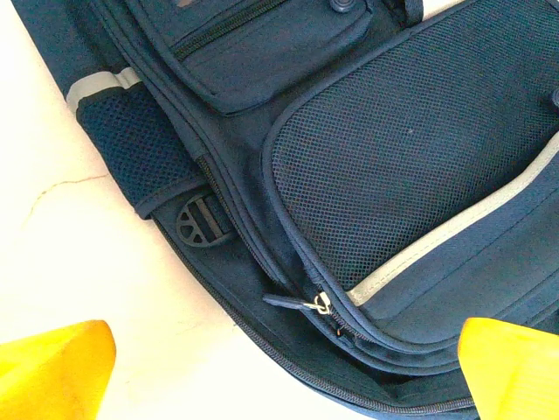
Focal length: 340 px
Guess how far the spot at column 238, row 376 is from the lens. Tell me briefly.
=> Maybe 22.9 centimetres.
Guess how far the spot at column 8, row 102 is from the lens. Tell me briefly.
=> Maybe 21.4 centimetres.
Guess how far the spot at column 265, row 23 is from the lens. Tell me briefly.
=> Maybe 19.6 centimetres.
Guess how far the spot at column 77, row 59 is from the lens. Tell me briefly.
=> Maybe 19.3 centimetres.
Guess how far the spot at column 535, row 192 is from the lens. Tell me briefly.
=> Maybe 19.8 centimetres.
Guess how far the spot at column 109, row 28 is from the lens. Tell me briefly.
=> Maybe 18.5 centimetres.
